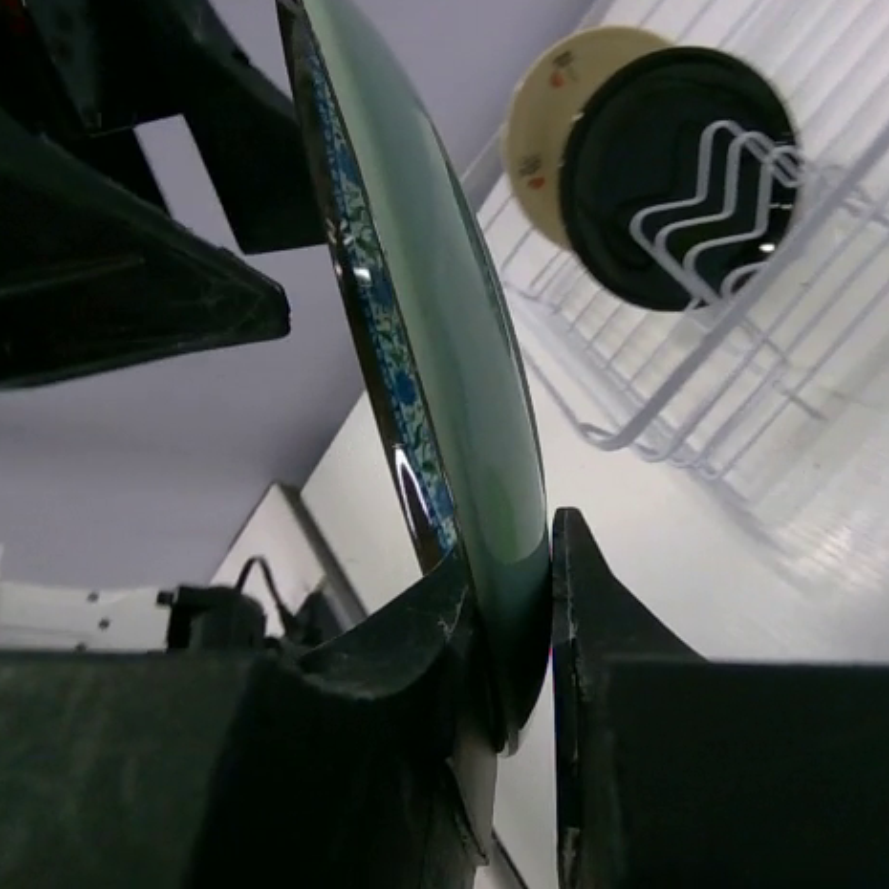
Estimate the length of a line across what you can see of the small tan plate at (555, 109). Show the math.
Actual size ≈ 12.8 cm
Edges: (523, 209), (613, 25)
Apparent size = sqrt((613 - 523)^2 + (209 - 25)^2) = 205 px
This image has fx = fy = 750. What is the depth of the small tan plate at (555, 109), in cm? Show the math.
Depth = focal length * actual size / apparent size = 750 * 12.8 / 205 = 46.8 cm
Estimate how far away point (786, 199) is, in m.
0.417
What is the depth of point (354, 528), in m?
0.693
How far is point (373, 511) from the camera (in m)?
0.679
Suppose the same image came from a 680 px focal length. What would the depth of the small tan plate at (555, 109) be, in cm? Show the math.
Depth = focal length * actual size / apparent size = 680 * 12.8 / 205 = 42.5 cm
